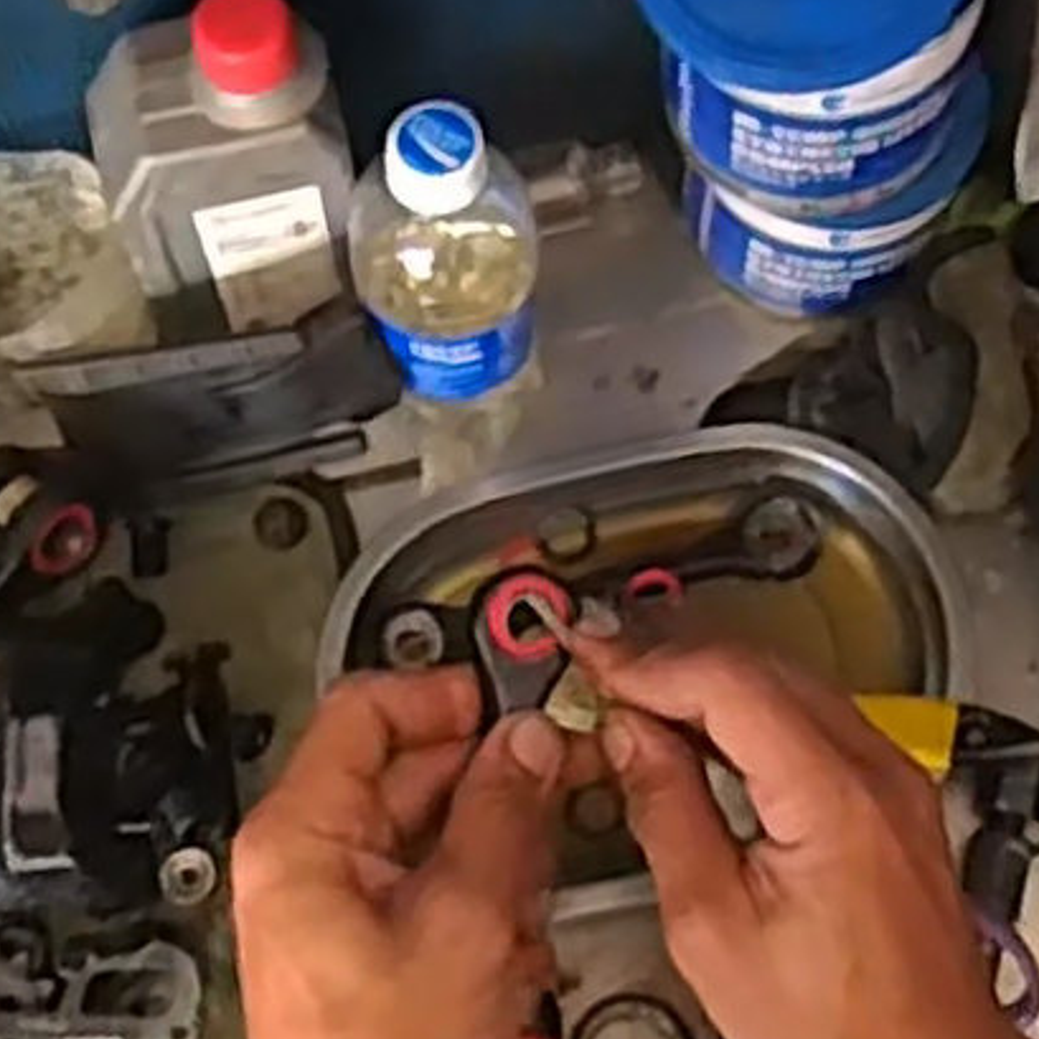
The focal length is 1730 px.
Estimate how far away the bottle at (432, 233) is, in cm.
58.9
